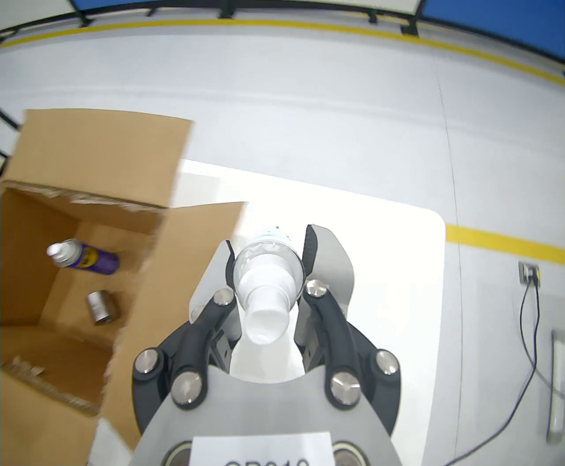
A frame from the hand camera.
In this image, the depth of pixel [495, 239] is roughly 1.00 meters.
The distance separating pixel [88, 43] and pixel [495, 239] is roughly 3.35 meters.
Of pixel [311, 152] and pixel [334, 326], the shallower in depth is pixel [334, 326].
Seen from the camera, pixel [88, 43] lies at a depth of 1.71 meters.
